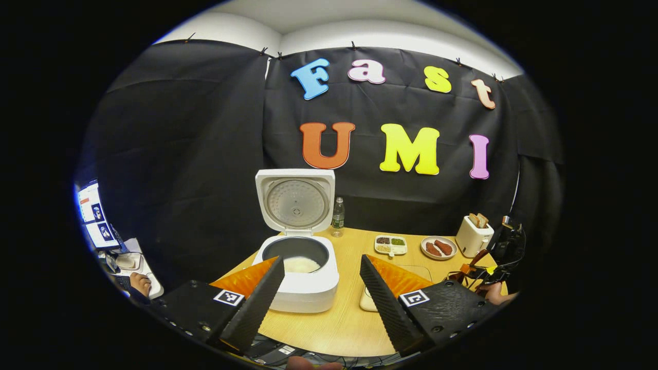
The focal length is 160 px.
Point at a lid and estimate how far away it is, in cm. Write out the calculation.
Position in the image: (295, 190)
Endpoints: (259, 201), (332, 201)
Apparent span = 332 - 259 = 73 px
True span ≈ 21.5 cm
Distance from the camera = focal length * true span / apparent span = 160 * 21.5 / 73 = 47.1 cm
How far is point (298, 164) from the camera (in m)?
0.889
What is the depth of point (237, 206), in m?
0.807
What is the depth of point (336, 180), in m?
0.857
